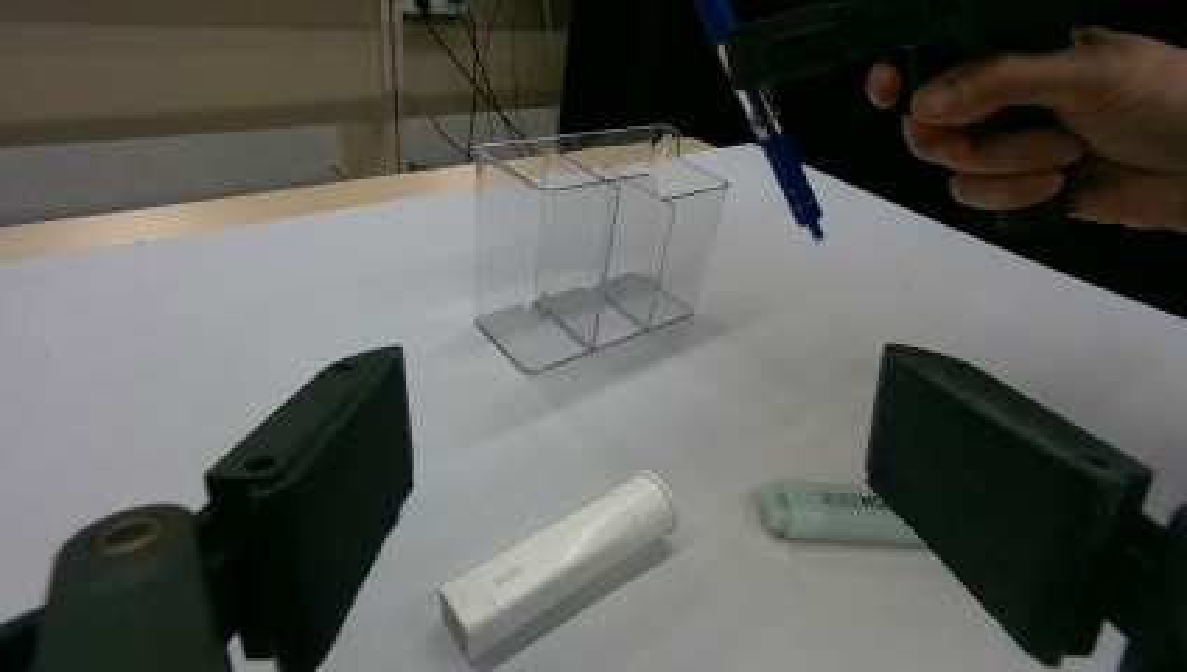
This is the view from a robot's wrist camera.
### How much length does the white tube at (496, 597) have?
About 8.9cm

